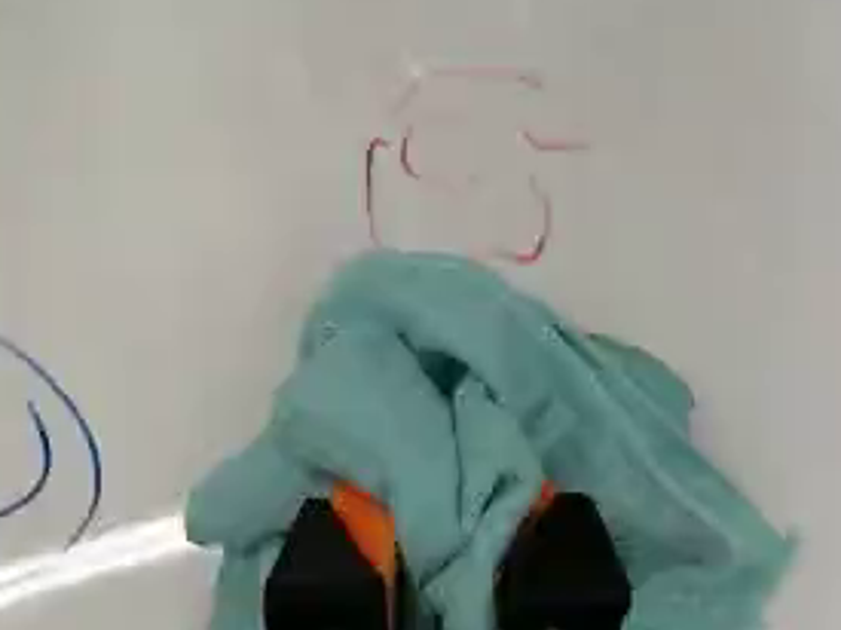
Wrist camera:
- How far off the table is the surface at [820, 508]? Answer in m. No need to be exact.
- 0.00 meters.
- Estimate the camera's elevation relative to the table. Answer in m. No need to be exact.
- 0.26 meters.
